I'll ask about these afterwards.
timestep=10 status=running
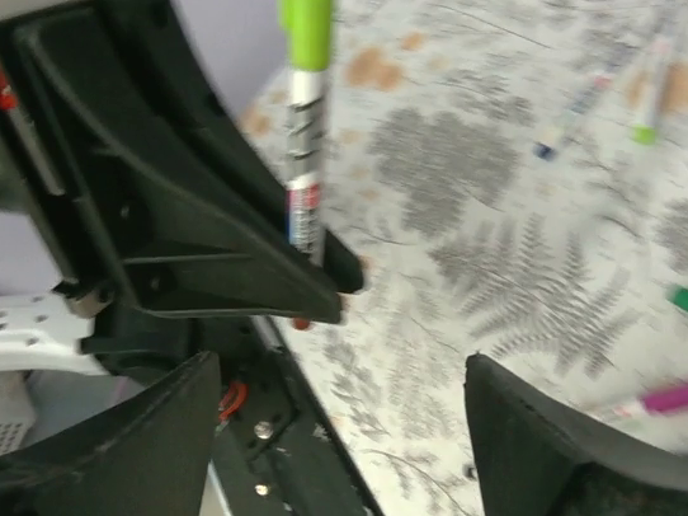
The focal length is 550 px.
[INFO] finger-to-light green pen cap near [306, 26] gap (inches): 3.3
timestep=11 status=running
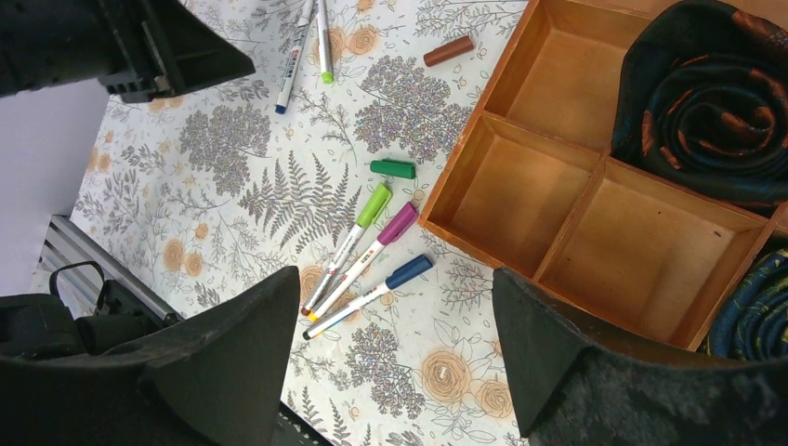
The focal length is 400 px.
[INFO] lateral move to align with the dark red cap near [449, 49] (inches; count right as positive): +1.7
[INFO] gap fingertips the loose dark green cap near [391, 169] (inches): 8.1
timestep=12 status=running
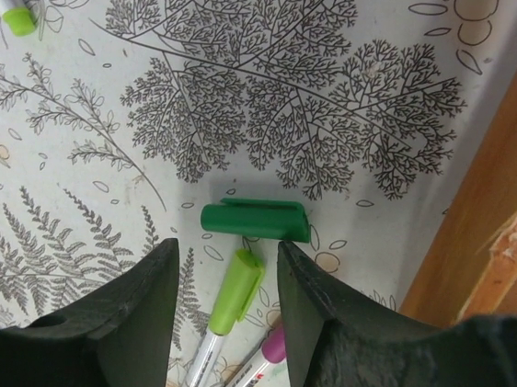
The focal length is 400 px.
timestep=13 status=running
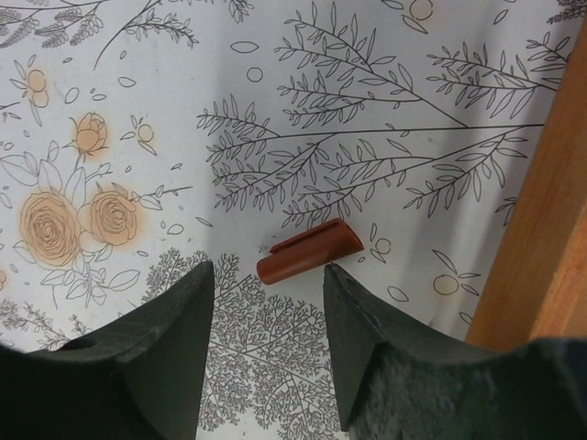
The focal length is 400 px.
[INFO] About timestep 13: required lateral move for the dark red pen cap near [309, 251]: right
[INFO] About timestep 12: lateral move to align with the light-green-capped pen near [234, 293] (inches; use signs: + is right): +0.1
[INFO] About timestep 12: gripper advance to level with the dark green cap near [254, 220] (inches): 0.3
